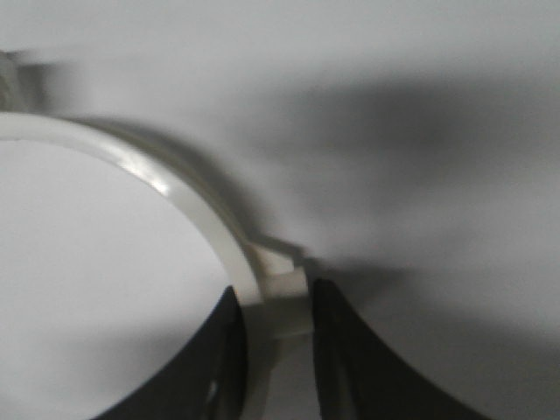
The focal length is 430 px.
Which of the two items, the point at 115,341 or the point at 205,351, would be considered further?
the point at 115,341

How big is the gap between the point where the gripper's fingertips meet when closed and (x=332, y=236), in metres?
0.03

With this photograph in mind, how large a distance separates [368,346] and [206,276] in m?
0.06

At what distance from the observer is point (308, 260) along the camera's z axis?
119 millimetres

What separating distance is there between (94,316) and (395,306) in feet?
0.28

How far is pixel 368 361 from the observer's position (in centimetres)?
7.7

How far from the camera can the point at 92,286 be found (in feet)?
0.41

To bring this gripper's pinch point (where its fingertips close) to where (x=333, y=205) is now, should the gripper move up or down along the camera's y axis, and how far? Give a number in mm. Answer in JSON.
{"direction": "up", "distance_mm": 30}

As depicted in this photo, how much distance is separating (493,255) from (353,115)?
54 millimetres

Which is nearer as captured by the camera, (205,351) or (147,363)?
(205,351)

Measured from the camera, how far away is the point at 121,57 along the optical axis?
0.378 feet

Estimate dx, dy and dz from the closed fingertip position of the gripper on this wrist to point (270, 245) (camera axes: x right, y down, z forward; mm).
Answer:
(-5, -19, 3)

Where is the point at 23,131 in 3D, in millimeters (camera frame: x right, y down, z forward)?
(-58, -16, 100)

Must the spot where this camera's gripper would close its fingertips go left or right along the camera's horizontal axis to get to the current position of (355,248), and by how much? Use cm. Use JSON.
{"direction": "right", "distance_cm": 1.9}

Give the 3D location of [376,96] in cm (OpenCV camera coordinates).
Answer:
(2.6, -2.7, 11.4)

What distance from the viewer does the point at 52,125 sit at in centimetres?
9.7

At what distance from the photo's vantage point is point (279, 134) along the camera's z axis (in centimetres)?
11.6

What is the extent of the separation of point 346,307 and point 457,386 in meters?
0.05

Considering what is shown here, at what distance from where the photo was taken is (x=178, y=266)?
0.12 m

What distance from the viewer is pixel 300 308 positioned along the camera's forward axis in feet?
0.32

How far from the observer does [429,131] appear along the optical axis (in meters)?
0.11

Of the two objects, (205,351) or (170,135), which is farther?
(170,135)

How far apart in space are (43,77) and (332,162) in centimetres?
8.1

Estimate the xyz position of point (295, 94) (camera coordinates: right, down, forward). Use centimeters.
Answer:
(0.5, -2.8, 11.5)

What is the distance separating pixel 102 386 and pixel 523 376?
0.393ft
